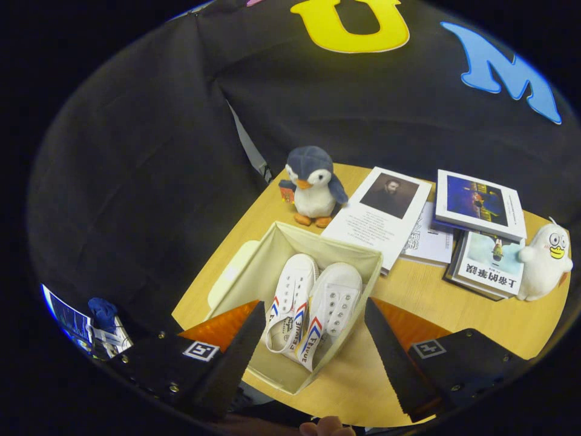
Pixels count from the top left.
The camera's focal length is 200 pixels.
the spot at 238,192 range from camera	1095 mm
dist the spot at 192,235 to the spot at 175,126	612 mm
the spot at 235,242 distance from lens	617 mm
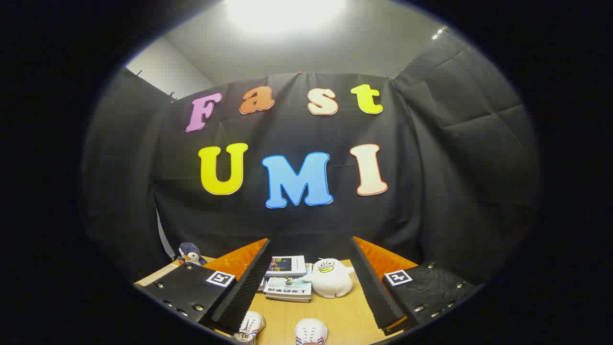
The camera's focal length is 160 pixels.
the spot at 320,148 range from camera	868 mm
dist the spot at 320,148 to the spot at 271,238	649 mm
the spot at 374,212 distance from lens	833 mm
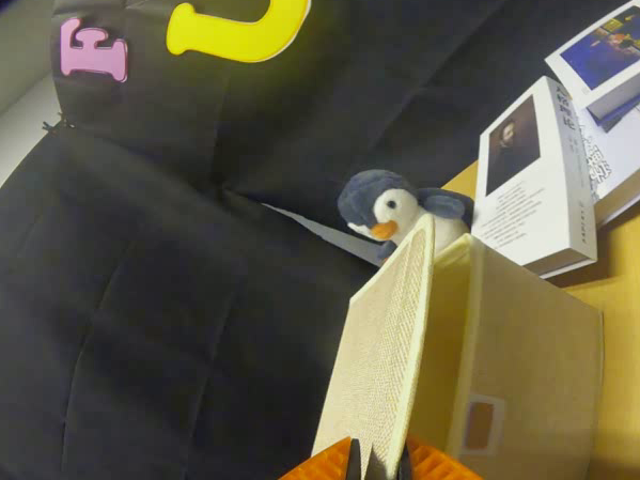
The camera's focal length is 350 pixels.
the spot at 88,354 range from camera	775 mm
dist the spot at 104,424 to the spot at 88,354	223 mm
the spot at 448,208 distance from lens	433 mm
